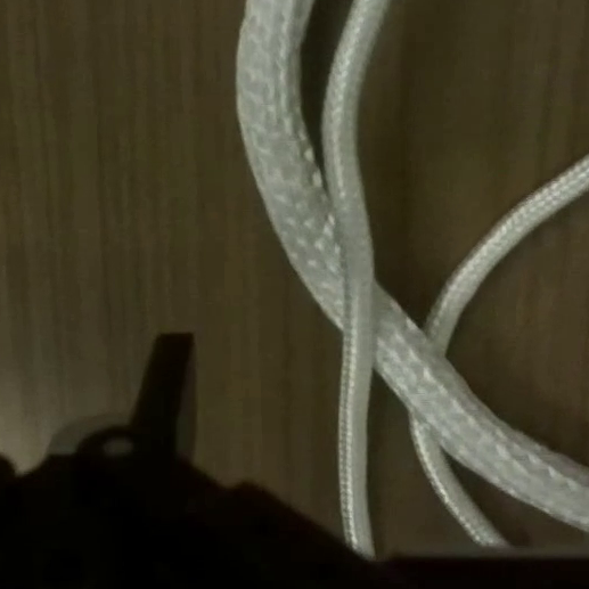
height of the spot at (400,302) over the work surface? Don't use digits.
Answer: Zero centimetres.
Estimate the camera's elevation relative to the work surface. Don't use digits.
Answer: Nineteen centimetres.
